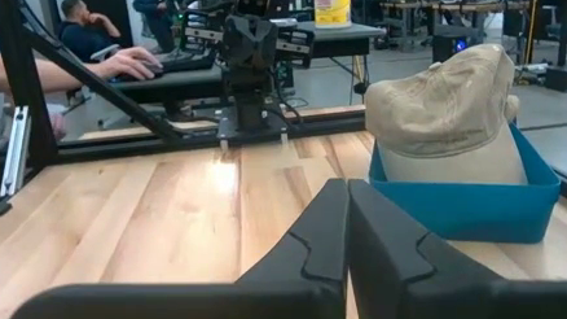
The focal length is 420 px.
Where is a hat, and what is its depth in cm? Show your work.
Location: (436, 122)
Edges: (366, 128), (517, 112)
Size in the image = sqrt((517 - 366)**2 + (128 - 112)**2) = 152 px
True size ~ 18.4 cm
Depth = focal length * true size / size in the image = 420 * 18.4 / 152 = 50.8 cm
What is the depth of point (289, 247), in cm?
6.8
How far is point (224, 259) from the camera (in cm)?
42.8
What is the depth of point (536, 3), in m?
4.321
